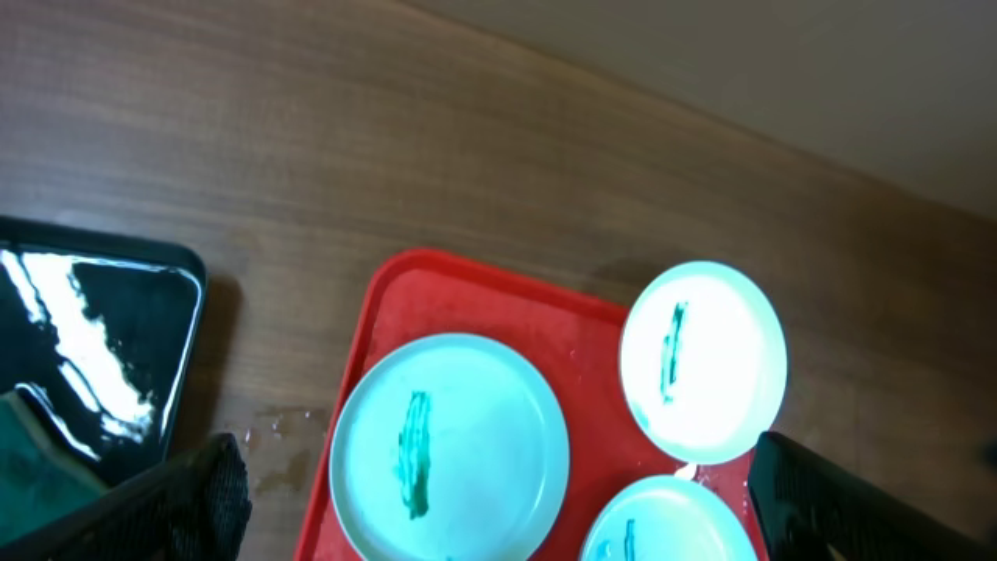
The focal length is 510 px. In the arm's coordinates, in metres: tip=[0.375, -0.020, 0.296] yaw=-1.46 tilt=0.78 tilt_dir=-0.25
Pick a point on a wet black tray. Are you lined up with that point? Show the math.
Wet black tray: at (102, 290)
Going straight down, the gripper lands at: (361, 427)
Offset right in the image ≈ -0.178 m
Offset up in the image ≈ 0.088 m
Image right, in the arm's axes = (cos(yaw), sin(yaw)) = (cos(-1.46), sin(-1.46)) = (0.111, -0.994)
Image up, in the arm's axes = (-sin(yaw), cos(yaw)) = (0.994, 0.111)
Move = offset right · image right + offset up · image up = -0.178 · (0.111, -0.994) + 0.088 · (0.994, 0.111) = (0.068, 0.187) m
Goal = tip + move = (0.375, -0.020) + (0.068, 0.187) = (0.443, 0.167) m
Length of the move = √(0.068² + 0.187²) = 0.199 m
Lined up (within 0.02 m)? 0.199 ≥ 0.02, so no
